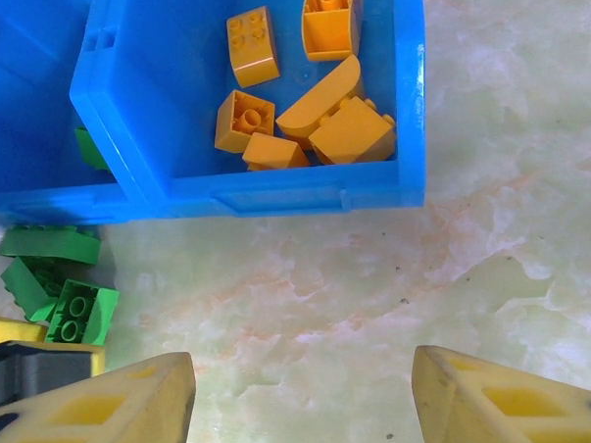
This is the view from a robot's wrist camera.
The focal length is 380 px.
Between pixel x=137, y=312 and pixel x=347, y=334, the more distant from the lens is pixel x=137, y=312.
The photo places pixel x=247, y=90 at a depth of 290 millimeters.
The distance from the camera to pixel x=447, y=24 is 263 millimeters.
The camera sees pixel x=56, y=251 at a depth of 262 millimeters.
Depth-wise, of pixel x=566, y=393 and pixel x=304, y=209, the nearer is pixel x=566, y=393.
